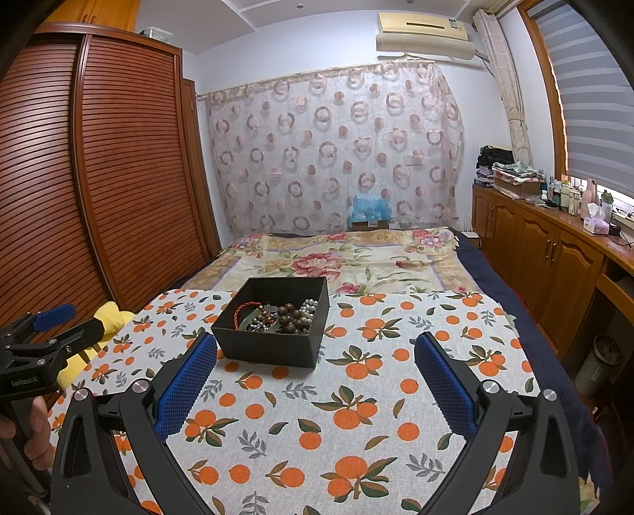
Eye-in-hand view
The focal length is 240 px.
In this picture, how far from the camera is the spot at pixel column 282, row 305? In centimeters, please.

About 39.0 centimeters.

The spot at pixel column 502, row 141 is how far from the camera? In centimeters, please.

About 151.6 centimeters.

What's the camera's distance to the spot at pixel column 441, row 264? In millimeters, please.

Approximately 1051 millimeters.

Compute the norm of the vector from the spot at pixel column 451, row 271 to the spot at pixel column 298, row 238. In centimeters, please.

Roughly 94.9 centimeters in a straight line.

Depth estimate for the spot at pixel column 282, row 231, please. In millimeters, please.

It's about 2316 millimeters away.

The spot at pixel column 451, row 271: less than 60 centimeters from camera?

Nope

